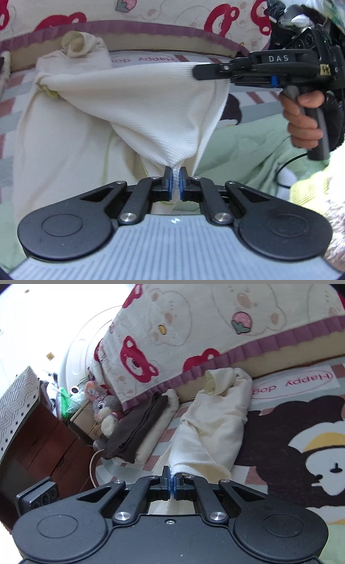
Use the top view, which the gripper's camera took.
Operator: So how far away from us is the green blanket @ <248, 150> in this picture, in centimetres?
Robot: 34.5 centimetres
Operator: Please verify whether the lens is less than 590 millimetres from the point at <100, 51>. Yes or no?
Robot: yes
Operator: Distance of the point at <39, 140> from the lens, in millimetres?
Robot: 233 millimetres
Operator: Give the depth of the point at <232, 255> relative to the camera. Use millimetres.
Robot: 42 millimetres
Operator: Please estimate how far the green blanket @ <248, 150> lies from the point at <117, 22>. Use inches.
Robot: 22.8 inches
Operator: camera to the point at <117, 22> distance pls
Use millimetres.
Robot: 425 millimetres
